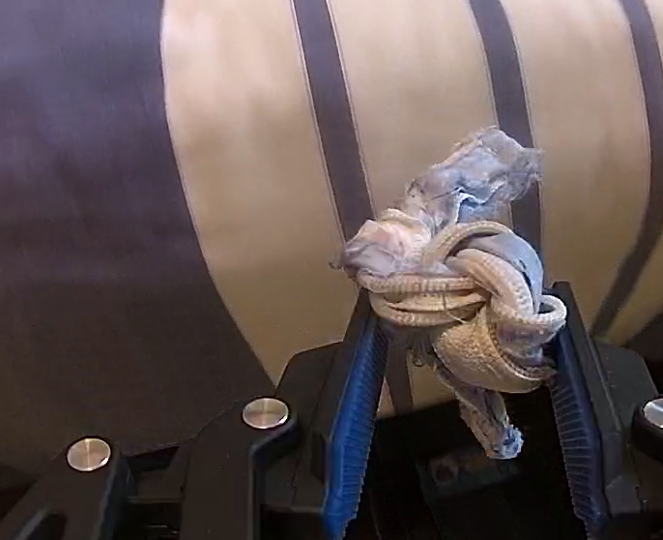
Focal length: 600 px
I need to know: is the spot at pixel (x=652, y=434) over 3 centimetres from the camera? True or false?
True
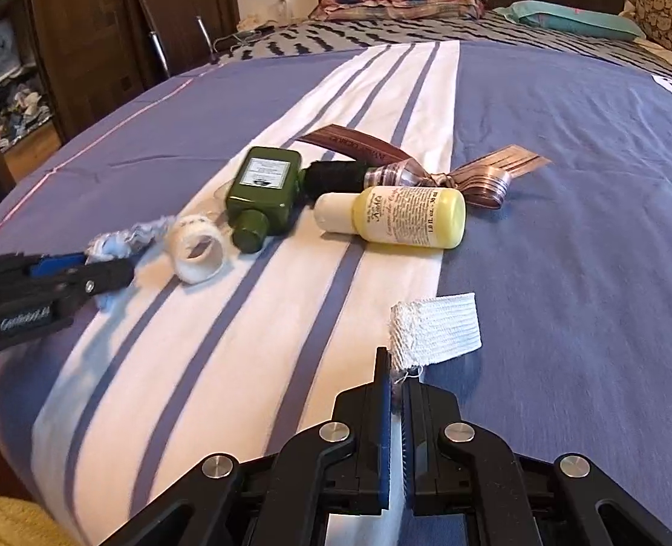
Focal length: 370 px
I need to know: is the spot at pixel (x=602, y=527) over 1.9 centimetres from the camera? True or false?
True
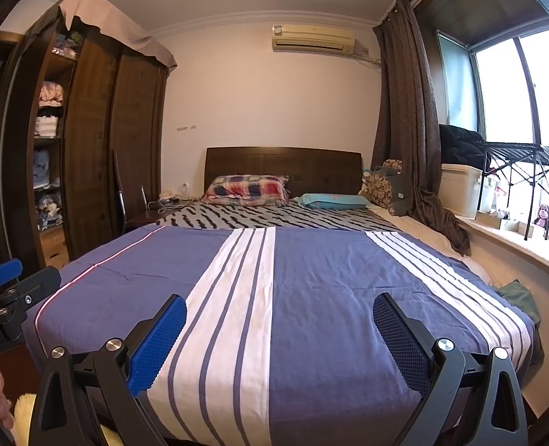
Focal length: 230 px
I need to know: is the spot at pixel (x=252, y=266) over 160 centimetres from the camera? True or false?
False
